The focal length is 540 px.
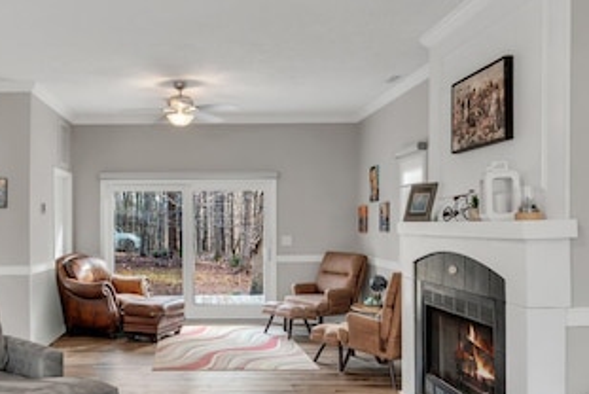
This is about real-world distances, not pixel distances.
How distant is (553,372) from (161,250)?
5.38 meters

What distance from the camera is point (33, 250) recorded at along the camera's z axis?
204 inches

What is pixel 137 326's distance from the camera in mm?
5986

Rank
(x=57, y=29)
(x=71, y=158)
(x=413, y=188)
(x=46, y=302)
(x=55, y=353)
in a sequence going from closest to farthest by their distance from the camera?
(x=55, y=353) < (x=57, y=29) < (x=413, y=188) < (x=46, y=302) < (x=71, y=158)

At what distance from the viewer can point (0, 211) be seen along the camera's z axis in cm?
504

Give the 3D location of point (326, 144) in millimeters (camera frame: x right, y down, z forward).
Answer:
(372, -694, 7786)

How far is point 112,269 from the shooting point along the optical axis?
7207mm

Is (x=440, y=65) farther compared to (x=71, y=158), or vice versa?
(x=71, y=158)

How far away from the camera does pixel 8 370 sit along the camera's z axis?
10.2 feet

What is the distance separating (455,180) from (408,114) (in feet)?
6.93

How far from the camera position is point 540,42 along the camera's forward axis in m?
3.26

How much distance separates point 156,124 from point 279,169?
1800 mm

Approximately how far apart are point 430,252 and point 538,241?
1112 millimetres

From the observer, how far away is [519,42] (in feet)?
11.3

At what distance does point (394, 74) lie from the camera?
575 centimetres

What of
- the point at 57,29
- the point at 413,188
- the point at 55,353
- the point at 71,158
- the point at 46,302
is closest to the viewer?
the point at 55,353

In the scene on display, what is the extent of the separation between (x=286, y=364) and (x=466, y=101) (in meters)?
2.84

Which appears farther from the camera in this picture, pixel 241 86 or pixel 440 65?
pixel 241 86

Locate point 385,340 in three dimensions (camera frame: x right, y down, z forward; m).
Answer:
(0.72, 1.21, 4.73)

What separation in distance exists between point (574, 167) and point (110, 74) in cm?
386

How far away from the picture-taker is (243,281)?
7.55 meters

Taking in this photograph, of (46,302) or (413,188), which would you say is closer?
(413,188)

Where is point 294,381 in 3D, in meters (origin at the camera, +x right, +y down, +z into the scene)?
(-0.02, 1.60, 4.70)
